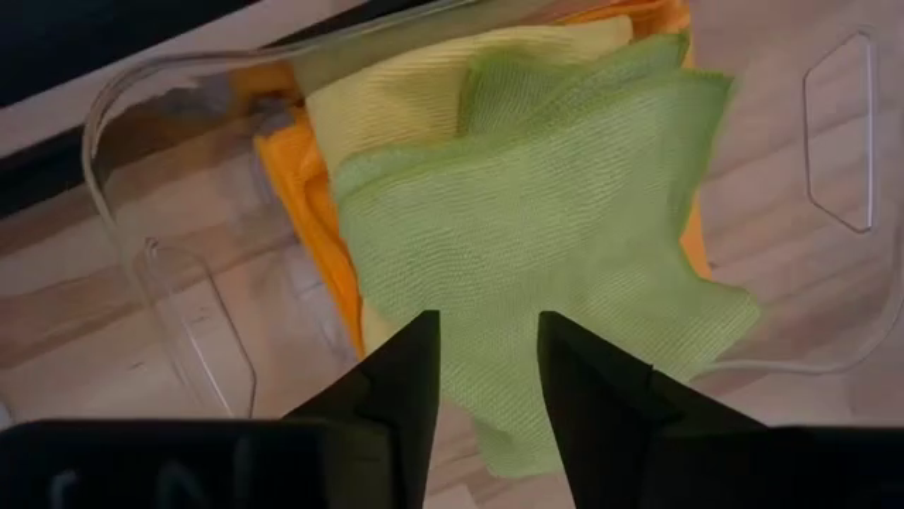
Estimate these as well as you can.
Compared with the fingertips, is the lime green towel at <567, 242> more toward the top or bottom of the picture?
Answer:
top
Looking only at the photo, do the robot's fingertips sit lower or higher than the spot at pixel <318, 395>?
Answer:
higher
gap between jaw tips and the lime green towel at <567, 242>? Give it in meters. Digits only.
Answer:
0.068
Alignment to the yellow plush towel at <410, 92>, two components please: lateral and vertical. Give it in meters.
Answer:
0.028 left; 0.056 up
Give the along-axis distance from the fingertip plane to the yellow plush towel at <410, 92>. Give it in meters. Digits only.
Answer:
0.094
